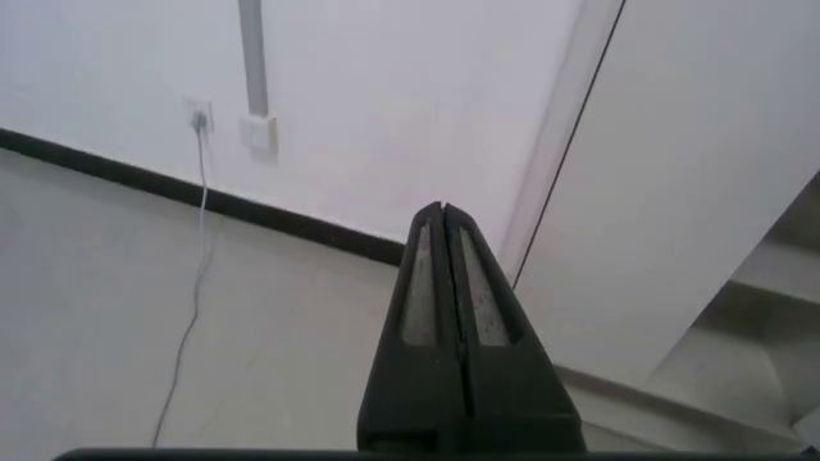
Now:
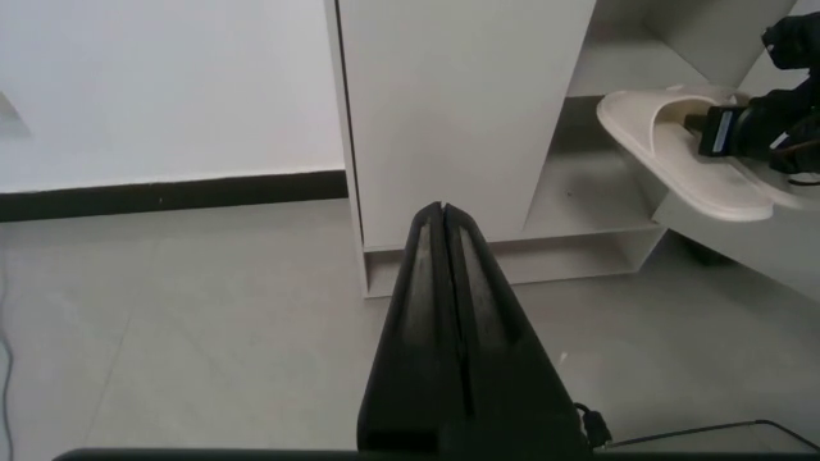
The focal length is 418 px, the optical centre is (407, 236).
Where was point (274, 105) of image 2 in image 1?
[458, 199]
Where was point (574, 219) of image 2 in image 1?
[700, 393]
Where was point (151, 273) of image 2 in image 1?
[311, 293]
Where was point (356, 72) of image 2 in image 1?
[560, 214]
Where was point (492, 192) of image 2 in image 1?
[632, 341]
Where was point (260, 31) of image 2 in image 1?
[474, 145]
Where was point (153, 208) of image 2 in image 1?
[328, 242]
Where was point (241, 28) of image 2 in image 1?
[460, 139]
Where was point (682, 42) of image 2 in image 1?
out of view
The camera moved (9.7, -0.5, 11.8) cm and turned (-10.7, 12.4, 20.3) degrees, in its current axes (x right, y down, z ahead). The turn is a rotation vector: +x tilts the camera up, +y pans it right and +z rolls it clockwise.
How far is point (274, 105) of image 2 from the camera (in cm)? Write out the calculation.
Match in image 1: (458, 199)
Lens distortion: small
Corrected for the turn = (458, 199) rotated by (10.7, -12.4, -20.3) degrees = (338, 119)
Shift in x = 338 - 274 = 64 px
Pixels from centre = 338 - 407 = -69 px
Depth = (focal length * move right - pixels from centre * move ahead) / shift = (418 * 9.7 - (-69) * 11.8) / 64 = (4054.6 - (-814.2)) / 64 = 4868.8 / 64 = 76.1 cm
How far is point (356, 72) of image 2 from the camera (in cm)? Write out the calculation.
Match in image 1: (560, 214)
Lens distortion: small
Corrected for the turn = (560, 214) rotated by (10.7, -12.4, -20.3) degrees = (439, 102)
Shift in x = 439 - 356 = 83 px
Pixels from centre = 439 - 407 = 32 px
Depth = (focal length * move right - pixels from centre * move ahead) / shift = (418 * 9.7 - 32 * 11.8) / 83 = (4054.6 - 377.6) / 83 = 3677 / 83 = 44.3 cm
